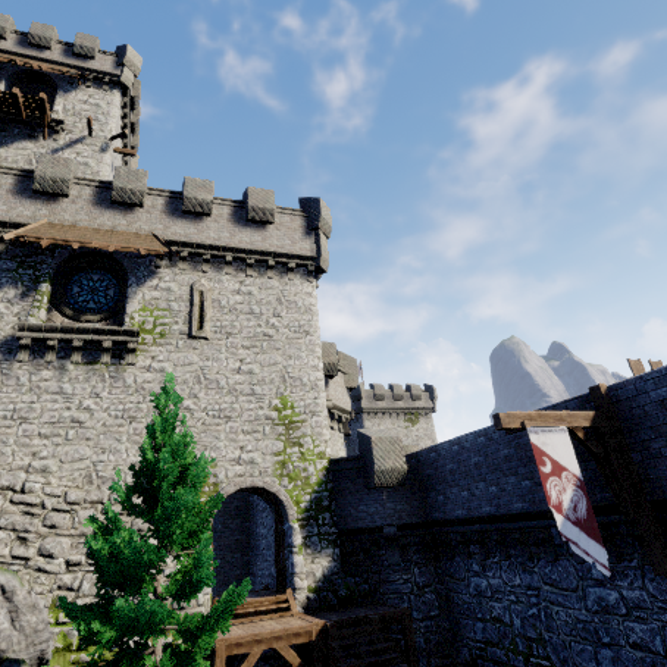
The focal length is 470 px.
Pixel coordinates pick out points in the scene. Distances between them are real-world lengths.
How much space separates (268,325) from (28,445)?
9769mm

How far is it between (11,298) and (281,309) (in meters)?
10.6

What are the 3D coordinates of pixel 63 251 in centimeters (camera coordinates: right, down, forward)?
(-1110, -340, 1873)

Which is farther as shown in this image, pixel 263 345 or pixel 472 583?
pixel 263 345

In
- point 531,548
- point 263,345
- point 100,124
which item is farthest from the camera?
point 100,124

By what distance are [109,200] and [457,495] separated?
1844cm

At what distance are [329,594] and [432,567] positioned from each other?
4071mm

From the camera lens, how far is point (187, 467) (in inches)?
410

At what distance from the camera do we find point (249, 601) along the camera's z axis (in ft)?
55.0

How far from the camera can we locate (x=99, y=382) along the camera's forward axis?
17575 mm

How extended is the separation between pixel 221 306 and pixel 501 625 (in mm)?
15114

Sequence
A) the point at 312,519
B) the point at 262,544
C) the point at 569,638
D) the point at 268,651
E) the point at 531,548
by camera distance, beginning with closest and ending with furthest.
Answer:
the point at 569,638 < the point at 531,548 < the point at 268,651 < the point at 312,519 < the point at 262,544

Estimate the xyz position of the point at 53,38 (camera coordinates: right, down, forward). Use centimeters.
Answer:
(-1817, -1910, 2799)

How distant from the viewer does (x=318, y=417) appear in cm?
2024

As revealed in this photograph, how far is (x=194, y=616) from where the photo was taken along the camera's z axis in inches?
374

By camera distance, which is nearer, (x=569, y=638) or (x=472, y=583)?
(x=569, y=638)

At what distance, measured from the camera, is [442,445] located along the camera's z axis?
18.1 m

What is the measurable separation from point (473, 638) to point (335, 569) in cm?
502

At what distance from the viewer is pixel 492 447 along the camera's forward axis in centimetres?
1565

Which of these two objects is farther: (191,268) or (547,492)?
(191,268)

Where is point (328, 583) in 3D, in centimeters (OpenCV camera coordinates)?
(-23, 884, 1798)

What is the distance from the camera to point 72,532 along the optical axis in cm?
1539

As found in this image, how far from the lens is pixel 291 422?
1975 cm
